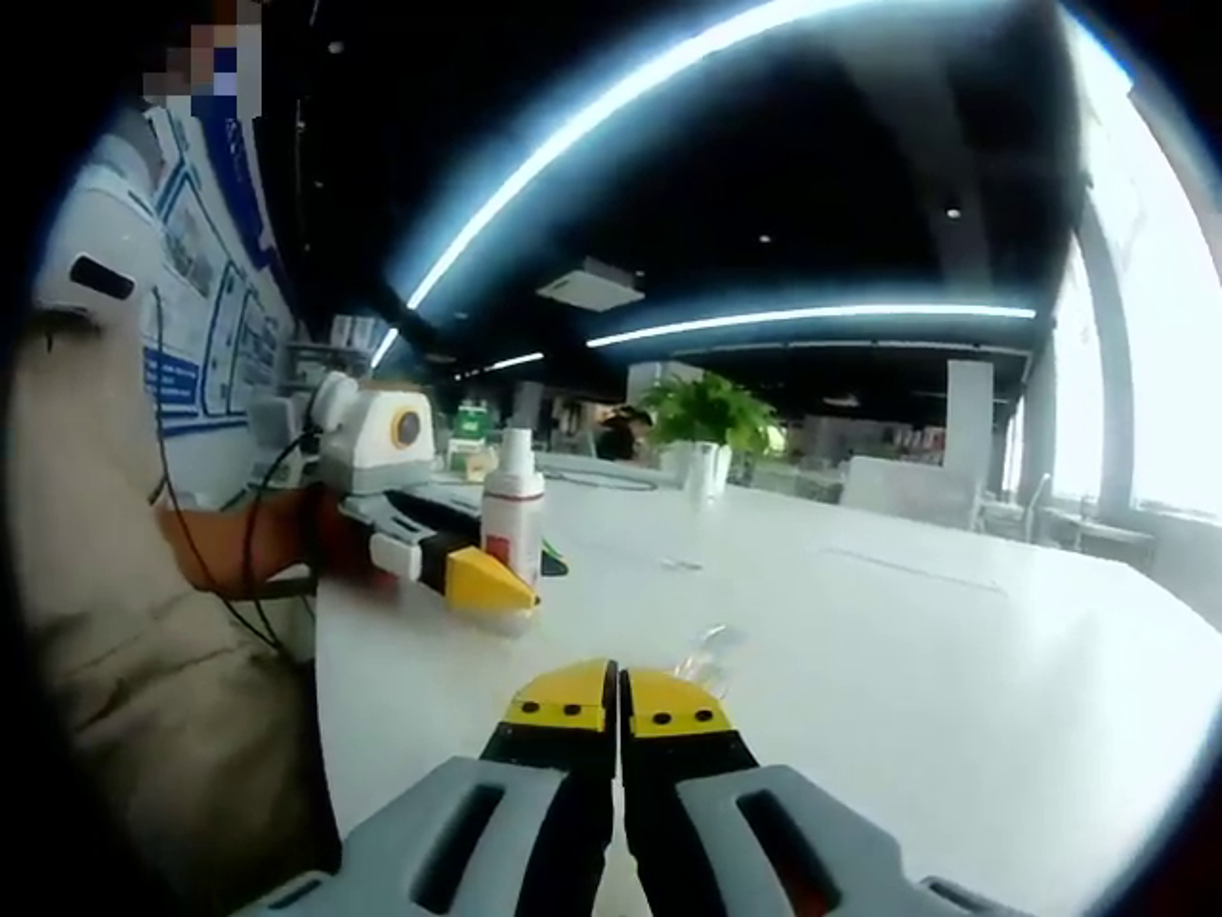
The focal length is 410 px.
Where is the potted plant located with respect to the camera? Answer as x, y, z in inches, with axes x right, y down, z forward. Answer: (7.2, -5.9, 37.7)
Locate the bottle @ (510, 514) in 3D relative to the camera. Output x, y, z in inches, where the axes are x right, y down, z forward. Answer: (-2.4, 0.9, 8.0)
